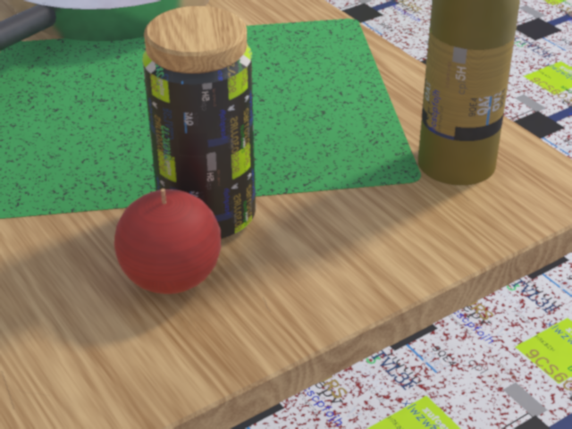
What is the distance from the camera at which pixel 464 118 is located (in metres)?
0.747

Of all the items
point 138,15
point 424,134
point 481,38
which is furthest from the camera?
point 138,15

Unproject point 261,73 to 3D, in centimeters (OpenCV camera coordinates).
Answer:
(-2.1, -12.3, 91.2)

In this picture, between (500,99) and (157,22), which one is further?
(500,99)

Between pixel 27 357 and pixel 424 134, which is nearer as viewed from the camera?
pixel 27 357

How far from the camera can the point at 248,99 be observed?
2.230ft

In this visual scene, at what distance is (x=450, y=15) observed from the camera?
0.706m

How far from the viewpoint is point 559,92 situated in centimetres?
241.4

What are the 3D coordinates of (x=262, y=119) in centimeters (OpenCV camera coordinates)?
(-1.9, -7.8, 85.5)

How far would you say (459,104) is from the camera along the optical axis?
0.741m

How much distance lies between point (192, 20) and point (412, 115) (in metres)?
0.254

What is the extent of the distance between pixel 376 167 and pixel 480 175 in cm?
7.8

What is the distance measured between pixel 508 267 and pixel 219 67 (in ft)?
0.808

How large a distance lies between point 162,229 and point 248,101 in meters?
0.103

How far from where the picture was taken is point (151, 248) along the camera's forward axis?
25.61 inches

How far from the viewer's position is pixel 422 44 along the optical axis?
2.595 meters

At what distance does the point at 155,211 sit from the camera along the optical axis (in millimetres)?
659
